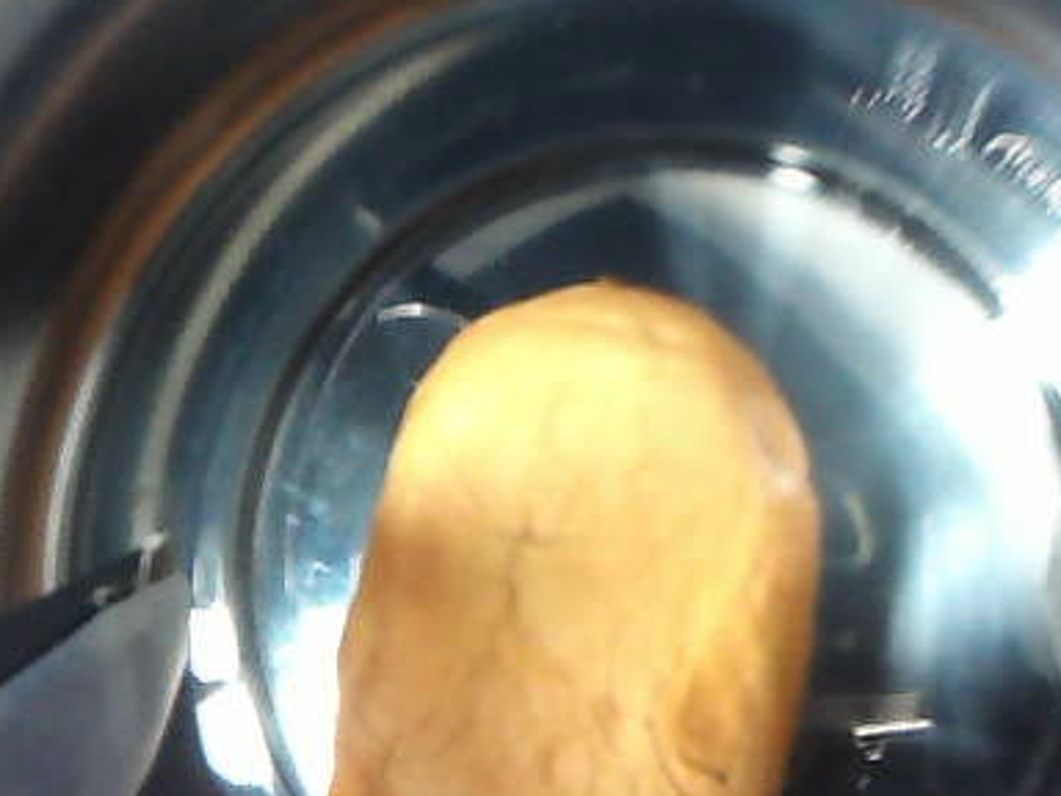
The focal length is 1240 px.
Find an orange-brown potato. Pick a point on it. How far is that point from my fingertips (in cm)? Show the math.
Where the fingertips would meet: pixel (626, 573), depth ≈ 13.4 cm
Orange-brown potato: pixel (581, 617), depth ≈ 12.8 cm
Forward = object depth - fingertip depth = 12.8 - 13.4 = -0.6 cm
Right of the fingertips ≈ -0.5 cm
Down from the fingertips ≈ 0.3 cm
Distance = √(forward² + right² + down²) = √((-0.6)² + (-0.5)² + 0.3²) = 0.8 cm
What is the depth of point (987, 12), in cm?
17.3
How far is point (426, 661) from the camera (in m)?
0.130
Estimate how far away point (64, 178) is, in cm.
16.7
